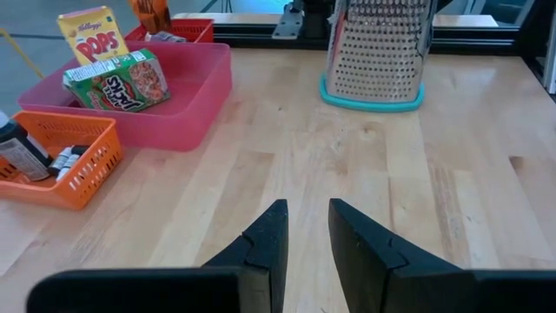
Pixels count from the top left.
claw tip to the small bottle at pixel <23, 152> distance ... 381 millimetres.
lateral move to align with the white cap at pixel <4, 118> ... 317 millimetres left.
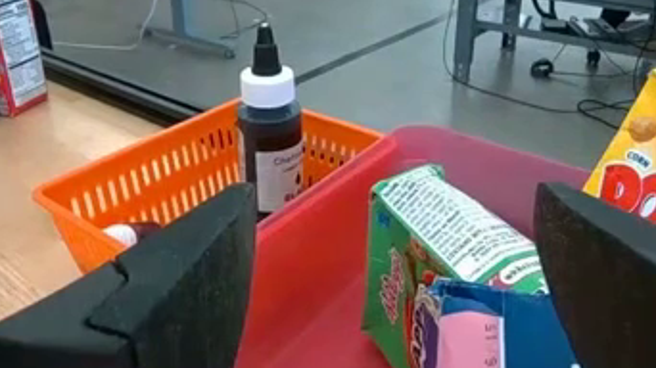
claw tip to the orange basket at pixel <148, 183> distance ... 254 millimetres.
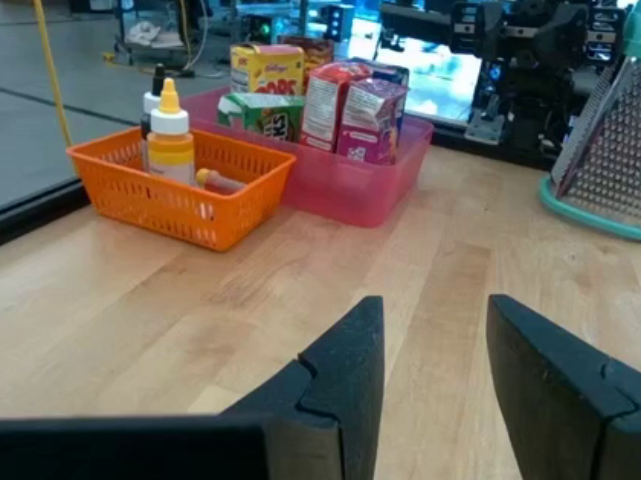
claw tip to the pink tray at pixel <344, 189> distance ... 372 millimetres.
